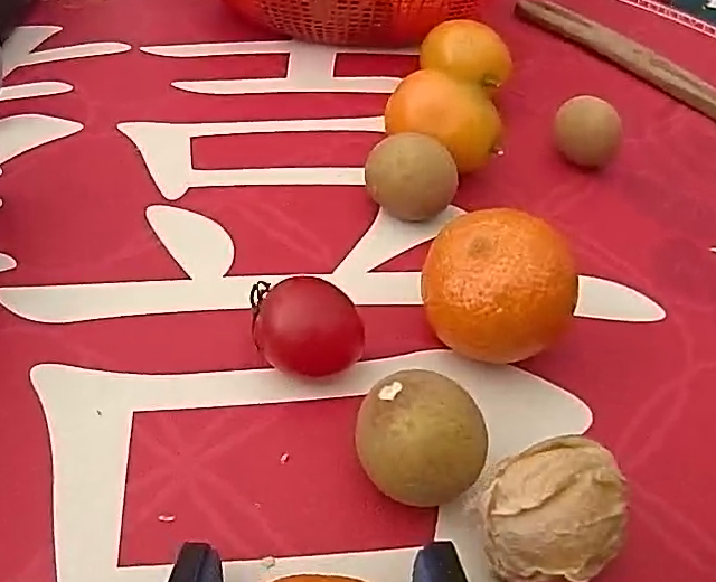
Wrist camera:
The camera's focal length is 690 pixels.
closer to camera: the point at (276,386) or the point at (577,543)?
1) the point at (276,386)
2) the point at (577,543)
2

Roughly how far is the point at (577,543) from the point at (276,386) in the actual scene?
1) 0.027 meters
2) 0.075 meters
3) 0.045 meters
2

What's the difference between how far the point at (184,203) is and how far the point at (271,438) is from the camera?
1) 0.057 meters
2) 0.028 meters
1

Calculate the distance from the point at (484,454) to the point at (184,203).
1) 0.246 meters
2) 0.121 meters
2

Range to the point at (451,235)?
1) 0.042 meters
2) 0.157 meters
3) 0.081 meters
2

